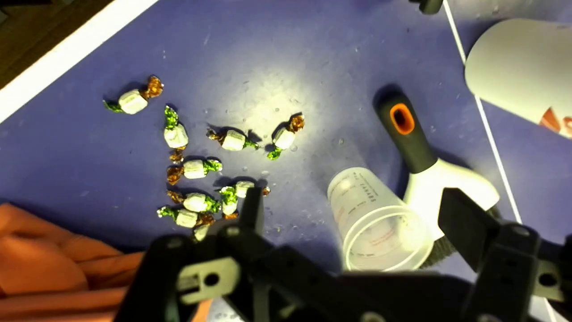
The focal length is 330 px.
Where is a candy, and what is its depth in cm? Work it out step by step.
Location: (132, 102)
Endpoints: (112, 110), (163, 84)
Size in pixels = sqrt((163 - 112)**2 + (110 - 84)**2) = 57 px
Physical size ~ 5.4 cm
Distance from the camera = focal length * physical size / size in pixels = 330 * 5.4 / 57 = 31.3 cm
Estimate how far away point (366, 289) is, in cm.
8.8
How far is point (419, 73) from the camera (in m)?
0.364
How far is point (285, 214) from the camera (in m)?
0.426
